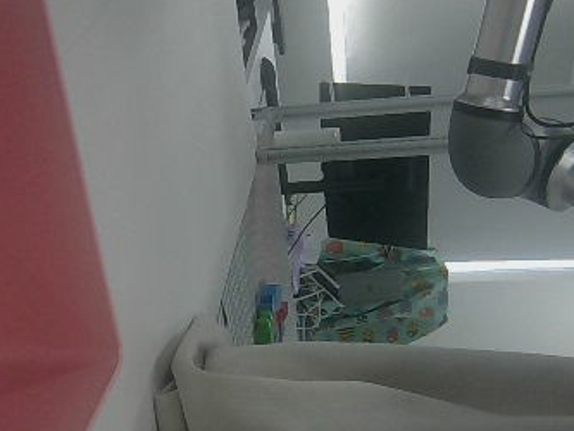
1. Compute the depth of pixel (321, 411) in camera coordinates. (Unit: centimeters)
approx. 87.1 cm
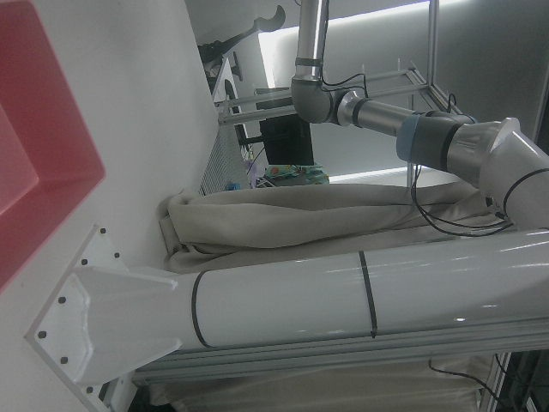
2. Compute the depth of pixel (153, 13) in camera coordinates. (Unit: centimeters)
approx. 114.6 cm
